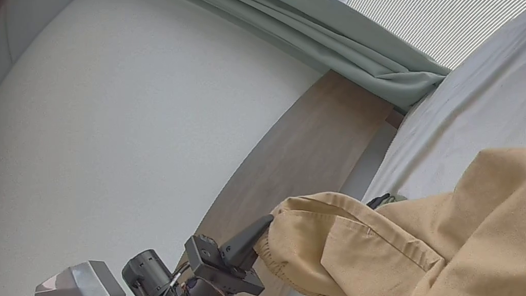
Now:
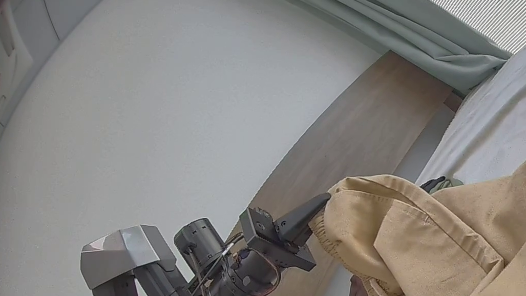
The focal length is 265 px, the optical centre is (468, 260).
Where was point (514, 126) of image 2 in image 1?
[452, 141]
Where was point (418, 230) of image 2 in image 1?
[362, 243]
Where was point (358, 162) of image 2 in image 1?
[303, 184]
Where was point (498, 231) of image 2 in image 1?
[443, 237]
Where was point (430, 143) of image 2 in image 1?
[373, 161]
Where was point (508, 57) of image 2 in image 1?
[447, 73]
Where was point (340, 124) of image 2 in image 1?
[282, 146]
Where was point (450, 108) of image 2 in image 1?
[392, 125]
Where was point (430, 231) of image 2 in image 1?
[374, 242]
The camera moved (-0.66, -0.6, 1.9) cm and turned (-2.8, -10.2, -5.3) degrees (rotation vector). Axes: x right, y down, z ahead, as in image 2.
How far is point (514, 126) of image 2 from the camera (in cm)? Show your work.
Match in image 1: (452, 141)
Lens distortion: too large to triangulate
Estimated depth ≈ 45.6 cm
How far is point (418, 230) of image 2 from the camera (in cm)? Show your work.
Match in image 1: (362, 243)
Lens distortion: small
Corrected for the turn = (362, 243) rotated by (2.8, 10.2, 5.3) degrees = (416, 224)
Shift in y = 224 − 230 = -6 px, too small to triangulate
Estimated depth ≈ 24.5 cm
